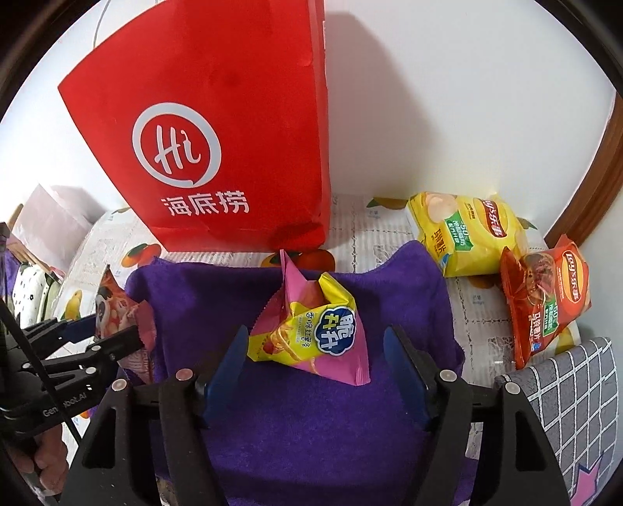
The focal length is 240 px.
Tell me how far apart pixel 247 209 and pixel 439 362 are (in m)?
0.21

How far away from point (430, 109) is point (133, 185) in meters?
0.33

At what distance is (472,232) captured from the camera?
0.22 metres

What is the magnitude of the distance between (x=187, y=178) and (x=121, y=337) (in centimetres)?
13.7

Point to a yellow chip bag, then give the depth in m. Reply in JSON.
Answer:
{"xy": [467, 234], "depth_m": 0.216}

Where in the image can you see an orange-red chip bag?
[545, 300]

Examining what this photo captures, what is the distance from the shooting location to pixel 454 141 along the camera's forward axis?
237 millimetres

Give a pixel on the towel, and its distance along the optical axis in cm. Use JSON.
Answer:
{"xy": [312, 428], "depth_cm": 16.5}

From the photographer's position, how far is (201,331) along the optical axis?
0.22m

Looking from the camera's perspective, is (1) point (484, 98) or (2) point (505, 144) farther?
(2) point (505, 144)

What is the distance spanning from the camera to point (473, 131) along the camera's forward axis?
8.58 inches

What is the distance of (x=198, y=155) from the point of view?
153mm

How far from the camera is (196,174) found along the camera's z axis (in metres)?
0.17

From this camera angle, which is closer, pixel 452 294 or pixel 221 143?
pixel 221 143

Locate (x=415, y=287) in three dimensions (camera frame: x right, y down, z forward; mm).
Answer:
(90, 20, 205)

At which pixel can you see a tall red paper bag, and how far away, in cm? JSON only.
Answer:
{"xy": [234, 156], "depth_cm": 15.6}

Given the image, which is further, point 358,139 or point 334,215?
point 334,215

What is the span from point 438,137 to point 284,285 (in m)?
0.25

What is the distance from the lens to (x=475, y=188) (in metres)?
0.29

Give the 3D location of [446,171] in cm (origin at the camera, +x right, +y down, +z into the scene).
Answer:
(17.8, -12.9, 27.8)

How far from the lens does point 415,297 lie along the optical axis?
206mm
